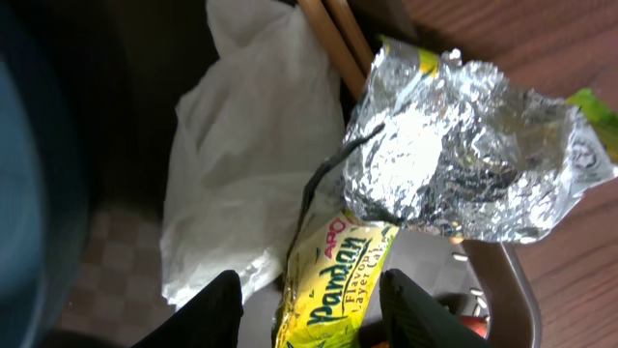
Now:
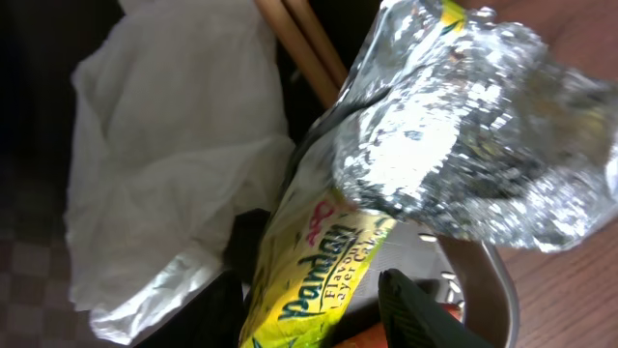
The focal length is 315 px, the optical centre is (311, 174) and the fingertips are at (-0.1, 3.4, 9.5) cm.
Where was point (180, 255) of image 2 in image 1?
[253, 262]
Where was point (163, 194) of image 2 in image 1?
[243, 210]
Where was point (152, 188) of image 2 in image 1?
[233, 205]
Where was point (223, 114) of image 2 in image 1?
[294, 144]
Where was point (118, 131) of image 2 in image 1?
[207, 154]
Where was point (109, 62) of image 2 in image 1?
[205, 97]
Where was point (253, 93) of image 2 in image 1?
[319, 126]
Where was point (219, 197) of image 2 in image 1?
[292, 214]
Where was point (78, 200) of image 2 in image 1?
[173, 214]
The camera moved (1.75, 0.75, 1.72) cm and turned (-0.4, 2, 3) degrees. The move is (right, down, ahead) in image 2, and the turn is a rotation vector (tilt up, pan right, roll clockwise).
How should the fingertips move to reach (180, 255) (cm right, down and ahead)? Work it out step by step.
In image 1: (253, 262)
Lens distortion: small
With the camera's turn undone = (253, 262) rotated by (0.4, -2, -3) degrees = (246, 263)
Disparity in x = 246 - 180 = 66 px
Pixels from centre = 246 - 311 = -65 px
Depth = (focal length · move right - pixels from centre · move ahead) / disparity = (315 · 1.75 - (-65) · 1.72) / 66 = (551.25 - (-111.8)) / 66 = 663.05 / 66 = 10.0 cm
Right of the camera = (x - centre x) · depth / focal length = (180 - 311) · 10.0 / 315 = -4.2 cm
Down from the camera = (y - centre y) · depth / focal length = (255 - 174) · 10.0 / 315 = 2.6 cm
Offset = (right, down, depth) - fingertips = (-4.2, 2.6, 10.0) - (-0.1, 3.4, 9.5) = (-4.1, -0.8, 0.5) cm
Would closing now pinch that exact spot? maybe
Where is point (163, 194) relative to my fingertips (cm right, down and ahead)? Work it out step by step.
In image 1: (243, 210)
Lens distortion: small
With the camera's turn undone = (243, 210) rotated by (0.4, -2, -3) degrees = (233, 212)
Disparity in x = 233 - 163 = 70 px
Pixels from centre = 233 - 311 = -78 px
Depth = (focal length · move right - pixels from centre · move ahead) / disparity = (315 · 1.75 - (-78) · 1.72) / 70 = (551.25 - (-134.16)) / 70 = 685.41 / 70 = 9.8 cm
Right of the camera = (x - centre x) · depth / focal length = (163 - 311) · 9.8 / 315 = -4.6 cm
Down from the camera = (y - centre y) · depth / focal length = (194 - 174) · 9.8 / 315 = 0.6 cm
Offset = (right, down, depth) - fingertips = (-4.6, 0.6, 9.8) - (-0.1, 3.4, 9.5) = (-4.5, -2.8, 0.3) cm
Would closing now pinch that exact spot? no
